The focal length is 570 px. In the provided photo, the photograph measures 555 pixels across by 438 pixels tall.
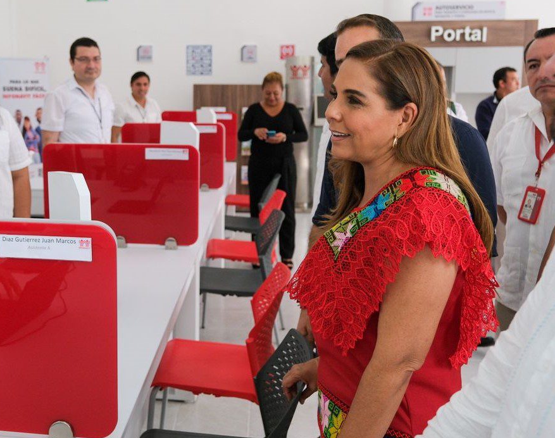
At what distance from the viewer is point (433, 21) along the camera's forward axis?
20.3ft

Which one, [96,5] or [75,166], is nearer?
[75,166]

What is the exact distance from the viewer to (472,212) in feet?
3.80

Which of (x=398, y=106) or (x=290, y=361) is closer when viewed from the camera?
(x=398, y=106)

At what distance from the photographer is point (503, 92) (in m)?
5.05

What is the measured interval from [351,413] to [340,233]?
34cm

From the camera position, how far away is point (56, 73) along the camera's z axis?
6.99m

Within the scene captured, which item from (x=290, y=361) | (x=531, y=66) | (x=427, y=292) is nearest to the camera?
(x=427, y=292)

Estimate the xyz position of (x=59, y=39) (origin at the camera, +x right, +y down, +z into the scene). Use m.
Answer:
(-2.72, -2.23, 6.83)

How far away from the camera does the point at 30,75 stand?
20.5 feet

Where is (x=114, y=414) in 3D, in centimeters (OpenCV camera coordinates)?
(-33, 39, 115)

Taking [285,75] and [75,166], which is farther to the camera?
[285,75]

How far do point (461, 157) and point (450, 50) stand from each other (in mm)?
5084

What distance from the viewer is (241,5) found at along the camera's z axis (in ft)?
22.1

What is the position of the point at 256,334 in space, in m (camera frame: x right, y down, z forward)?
(-0.07, 0.36, 1.81)

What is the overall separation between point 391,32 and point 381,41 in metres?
0.65

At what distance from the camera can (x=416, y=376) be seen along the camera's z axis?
3.70 ft

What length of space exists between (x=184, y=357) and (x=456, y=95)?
537cm

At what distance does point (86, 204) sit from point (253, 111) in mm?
3650

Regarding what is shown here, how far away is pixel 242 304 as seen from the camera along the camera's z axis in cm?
386

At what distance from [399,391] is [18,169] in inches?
89.3

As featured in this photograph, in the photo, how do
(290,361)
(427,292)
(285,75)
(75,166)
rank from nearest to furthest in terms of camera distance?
(427,292), (290,361), (75,166), (285,75)

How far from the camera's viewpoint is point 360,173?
55.3 inches
